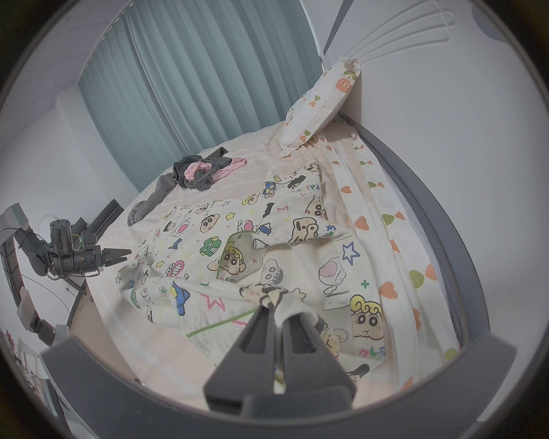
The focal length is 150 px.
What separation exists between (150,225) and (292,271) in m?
0.59

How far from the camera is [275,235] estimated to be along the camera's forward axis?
0.694 feet

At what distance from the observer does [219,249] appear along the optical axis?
0.883ft

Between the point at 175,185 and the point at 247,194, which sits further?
the point at 175,185

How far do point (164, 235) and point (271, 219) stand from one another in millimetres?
361

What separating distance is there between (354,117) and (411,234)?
1.934 ft

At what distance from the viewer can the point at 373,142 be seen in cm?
37.4

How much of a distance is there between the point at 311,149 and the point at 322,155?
77 millimetres

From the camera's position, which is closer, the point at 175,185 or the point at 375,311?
the point at 375,311

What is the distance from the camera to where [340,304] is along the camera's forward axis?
0.13m

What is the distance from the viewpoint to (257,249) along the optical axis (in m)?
0.23

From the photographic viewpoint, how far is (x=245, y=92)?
1.12 meters

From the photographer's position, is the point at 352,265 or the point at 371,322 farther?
the point at 352,265

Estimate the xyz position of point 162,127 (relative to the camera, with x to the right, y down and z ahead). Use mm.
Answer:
(-1363, -1129, 1346)

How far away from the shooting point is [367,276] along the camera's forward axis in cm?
13.1

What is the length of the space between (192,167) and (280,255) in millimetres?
540

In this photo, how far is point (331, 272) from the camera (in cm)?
16.8

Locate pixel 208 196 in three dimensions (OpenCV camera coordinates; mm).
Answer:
(-217, -77, 460)

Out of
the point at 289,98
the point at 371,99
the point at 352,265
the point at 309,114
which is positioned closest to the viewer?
the point at 352,265

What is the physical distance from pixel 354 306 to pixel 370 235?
0.350 ft

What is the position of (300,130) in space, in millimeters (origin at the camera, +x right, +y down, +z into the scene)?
(93, -315, 474)

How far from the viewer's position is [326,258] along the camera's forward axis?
7.35 inches

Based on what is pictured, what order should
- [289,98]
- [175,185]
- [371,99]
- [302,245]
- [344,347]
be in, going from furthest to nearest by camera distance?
[289,98] → [175,185] → [371,99] → [302,245] → [344,347]
